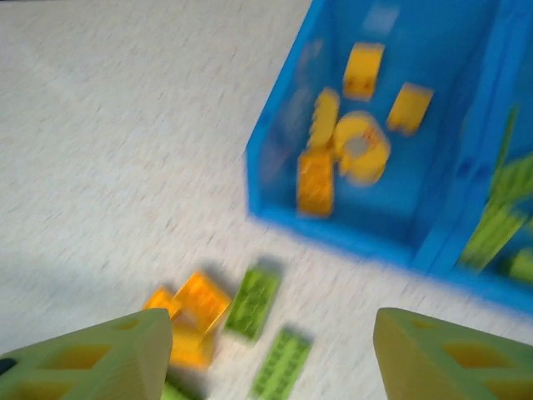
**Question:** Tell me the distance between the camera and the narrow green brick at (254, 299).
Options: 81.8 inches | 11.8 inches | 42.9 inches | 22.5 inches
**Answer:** 11.8 inches

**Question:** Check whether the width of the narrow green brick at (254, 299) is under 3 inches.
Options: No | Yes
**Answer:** Yes

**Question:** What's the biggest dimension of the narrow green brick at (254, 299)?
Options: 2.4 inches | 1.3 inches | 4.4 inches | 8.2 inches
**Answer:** 2.4 inches

